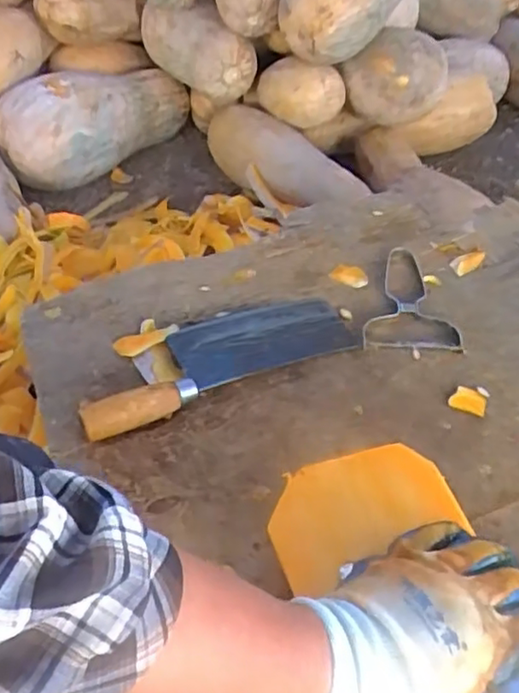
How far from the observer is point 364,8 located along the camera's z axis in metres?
1.064

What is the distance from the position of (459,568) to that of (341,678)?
9.1cm

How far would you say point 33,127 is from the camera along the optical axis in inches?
43.04

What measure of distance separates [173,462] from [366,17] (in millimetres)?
863

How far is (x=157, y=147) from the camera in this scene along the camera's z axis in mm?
1380

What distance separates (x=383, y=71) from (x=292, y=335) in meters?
0.756

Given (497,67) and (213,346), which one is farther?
(497,67)

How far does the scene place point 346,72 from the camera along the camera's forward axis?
119.2cm

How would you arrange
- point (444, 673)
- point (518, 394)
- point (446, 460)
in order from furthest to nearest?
point (518, 394), point (446, 460), point (444, 673)

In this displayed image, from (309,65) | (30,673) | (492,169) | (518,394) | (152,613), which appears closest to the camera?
(30,673)

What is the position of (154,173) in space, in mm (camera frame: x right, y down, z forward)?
(-219, -361, 1348)

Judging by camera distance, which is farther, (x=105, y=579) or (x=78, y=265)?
(x=78, y=265)

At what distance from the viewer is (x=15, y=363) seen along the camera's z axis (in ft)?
2.695

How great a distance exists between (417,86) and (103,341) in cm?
84.5

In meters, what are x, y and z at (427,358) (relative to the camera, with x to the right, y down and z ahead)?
(0.158, 0.012, 0.616)

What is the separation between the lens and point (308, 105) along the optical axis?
1198 mm

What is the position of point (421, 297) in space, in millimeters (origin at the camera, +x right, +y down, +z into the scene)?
(164, -49, 664)

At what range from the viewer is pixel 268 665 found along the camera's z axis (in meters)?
0.299

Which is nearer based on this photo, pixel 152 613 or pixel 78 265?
pixel 152 613

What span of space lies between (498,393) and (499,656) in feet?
0.984

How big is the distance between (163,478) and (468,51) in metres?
1.290

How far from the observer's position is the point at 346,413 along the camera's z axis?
573 mm

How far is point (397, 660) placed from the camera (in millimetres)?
330
